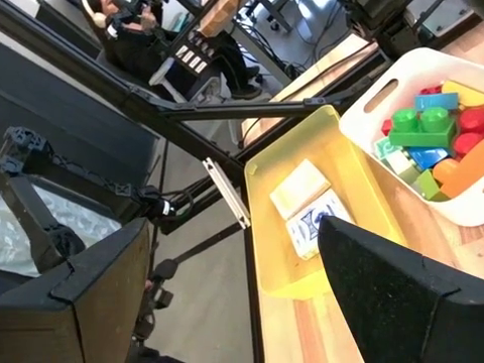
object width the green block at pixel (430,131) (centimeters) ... 4.0
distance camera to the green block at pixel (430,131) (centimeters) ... 37.1
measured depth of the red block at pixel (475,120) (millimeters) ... 354
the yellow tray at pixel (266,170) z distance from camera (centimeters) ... 60.4
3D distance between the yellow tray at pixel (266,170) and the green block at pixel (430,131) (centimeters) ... 27.8
